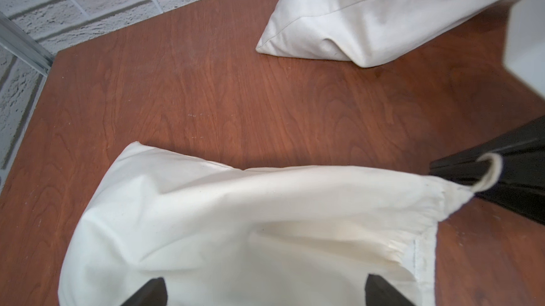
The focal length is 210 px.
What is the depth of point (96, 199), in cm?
19.3
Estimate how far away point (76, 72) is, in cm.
39.6
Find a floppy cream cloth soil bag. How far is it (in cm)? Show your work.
Location: (174, 214)
Edges: (71, 240), (434, 280)
Apparent size = √((434 − 71)² + (280 − 240)²) = 365 px
Physical size ≈ 29.9 cm
Distance = focal length × physical size / apparent size = 210 × 29.9 / 365 = 17.2 cm
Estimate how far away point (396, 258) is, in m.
0.160
